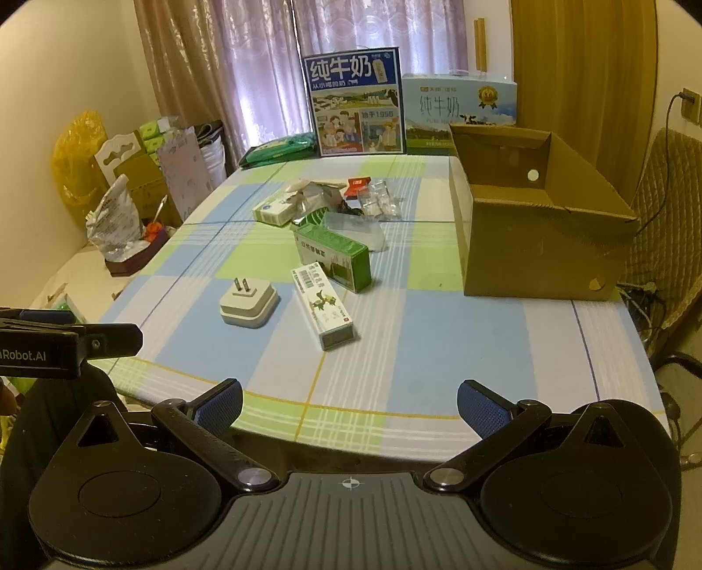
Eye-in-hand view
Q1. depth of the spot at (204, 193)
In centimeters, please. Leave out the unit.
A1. 149

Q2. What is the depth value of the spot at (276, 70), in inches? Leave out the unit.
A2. 55

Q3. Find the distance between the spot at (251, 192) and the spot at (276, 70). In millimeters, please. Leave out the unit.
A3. 1204

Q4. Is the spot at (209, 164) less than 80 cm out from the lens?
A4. No.

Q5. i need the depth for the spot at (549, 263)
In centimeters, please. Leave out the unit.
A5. 33

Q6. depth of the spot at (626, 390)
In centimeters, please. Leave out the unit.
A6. 25

